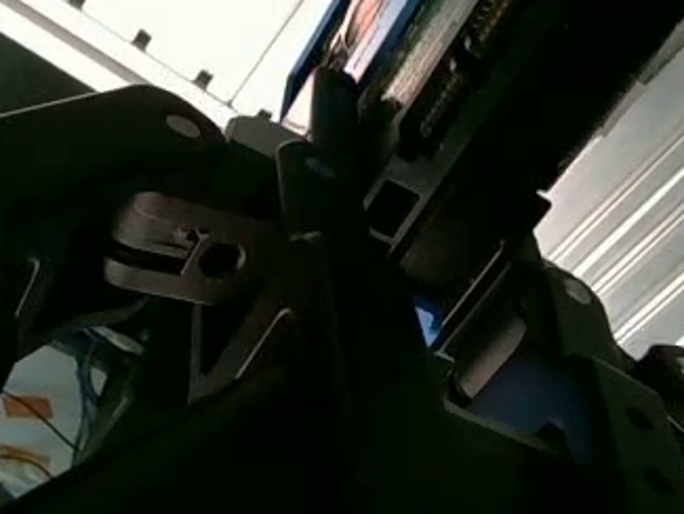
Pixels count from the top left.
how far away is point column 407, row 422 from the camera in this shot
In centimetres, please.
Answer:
approx. 8.1 cm
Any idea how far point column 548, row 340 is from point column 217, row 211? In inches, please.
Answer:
approx. 1.9 in
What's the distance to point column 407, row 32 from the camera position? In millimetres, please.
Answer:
approx. 162 mm
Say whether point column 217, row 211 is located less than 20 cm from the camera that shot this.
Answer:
yes
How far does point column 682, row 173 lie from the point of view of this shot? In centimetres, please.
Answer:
approx. 49.1 cm
